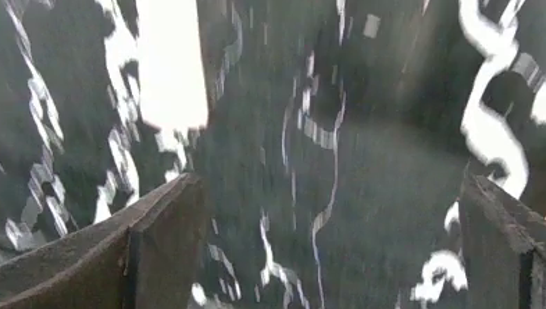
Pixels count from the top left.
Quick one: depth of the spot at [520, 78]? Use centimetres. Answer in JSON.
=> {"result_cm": 18.0}
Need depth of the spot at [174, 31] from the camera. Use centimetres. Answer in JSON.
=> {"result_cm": 22.0}
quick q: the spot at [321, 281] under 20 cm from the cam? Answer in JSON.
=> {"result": false}
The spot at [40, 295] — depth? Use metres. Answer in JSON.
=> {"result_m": 0.082}
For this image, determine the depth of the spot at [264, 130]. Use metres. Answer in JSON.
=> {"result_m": 0.223}
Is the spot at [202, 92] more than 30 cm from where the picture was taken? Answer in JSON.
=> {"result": false}
